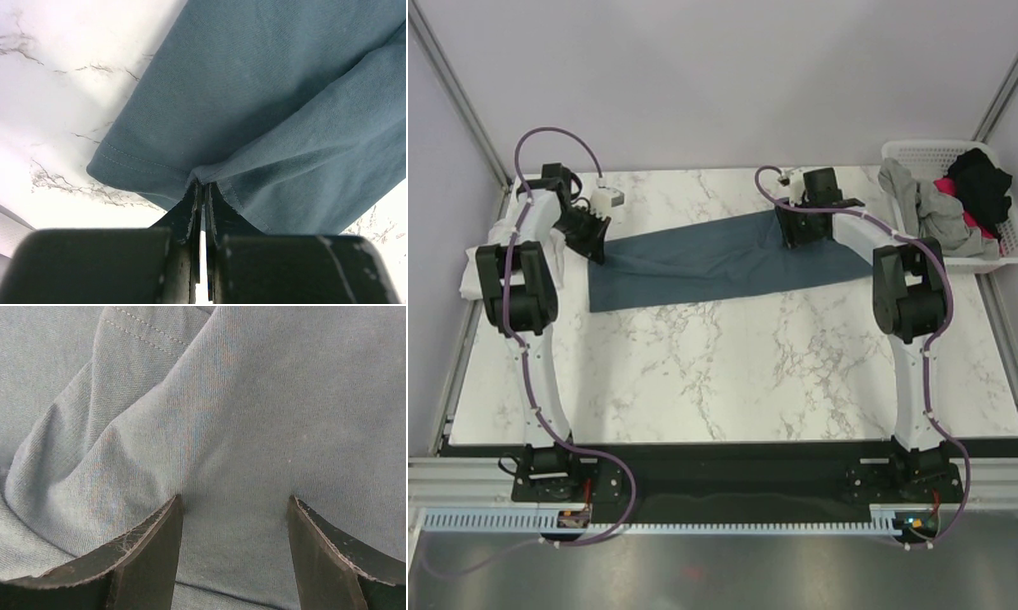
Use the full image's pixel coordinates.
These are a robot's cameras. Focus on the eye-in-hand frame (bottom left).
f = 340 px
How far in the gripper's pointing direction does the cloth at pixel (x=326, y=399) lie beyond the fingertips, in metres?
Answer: 0.032
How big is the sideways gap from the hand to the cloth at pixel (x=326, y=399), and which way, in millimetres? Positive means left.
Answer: -40
